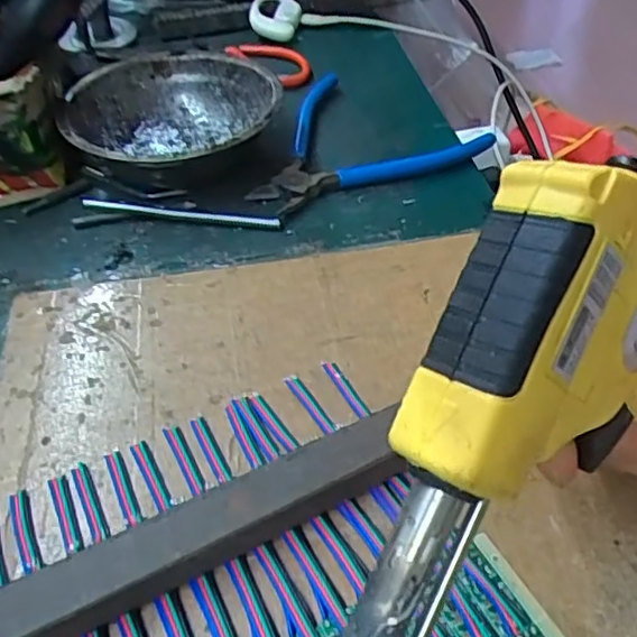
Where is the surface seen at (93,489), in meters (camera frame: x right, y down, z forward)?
(-0.085, 0.064, 0.252)

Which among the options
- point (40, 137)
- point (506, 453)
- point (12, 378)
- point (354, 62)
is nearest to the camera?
point (506, 453)

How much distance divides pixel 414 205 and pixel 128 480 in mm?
215

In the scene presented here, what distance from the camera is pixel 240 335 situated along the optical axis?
1.012 ft

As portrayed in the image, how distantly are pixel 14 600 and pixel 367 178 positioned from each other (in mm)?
276

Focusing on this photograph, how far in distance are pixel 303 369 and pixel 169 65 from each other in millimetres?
251

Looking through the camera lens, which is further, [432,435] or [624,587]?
[624,587]

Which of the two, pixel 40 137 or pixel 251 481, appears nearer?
pixel 251 481

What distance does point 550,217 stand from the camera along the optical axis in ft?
0.51

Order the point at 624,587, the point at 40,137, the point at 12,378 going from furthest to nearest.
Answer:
1. the point at 40,137
2. the point at 12,378
3. the point at 624,587

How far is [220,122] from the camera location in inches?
17.15

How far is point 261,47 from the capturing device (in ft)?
1.66

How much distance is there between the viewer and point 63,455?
264mm

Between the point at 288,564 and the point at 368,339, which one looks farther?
the point at 368,339

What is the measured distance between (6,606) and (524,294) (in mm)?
178

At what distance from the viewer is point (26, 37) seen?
357 mm

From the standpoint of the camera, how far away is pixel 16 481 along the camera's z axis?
0.26 meters

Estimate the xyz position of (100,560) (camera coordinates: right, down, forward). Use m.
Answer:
(-0.069, 0.077, 0.214)

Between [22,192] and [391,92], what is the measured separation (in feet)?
0.84

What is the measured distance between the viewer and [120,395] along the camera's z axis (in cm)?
28.5

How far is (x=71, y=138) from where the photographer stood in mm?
367

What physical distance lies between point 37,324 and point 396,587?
0.747 feet

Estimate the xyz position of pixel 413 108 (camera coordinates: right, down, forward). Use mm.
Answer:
(65, -144, 461)
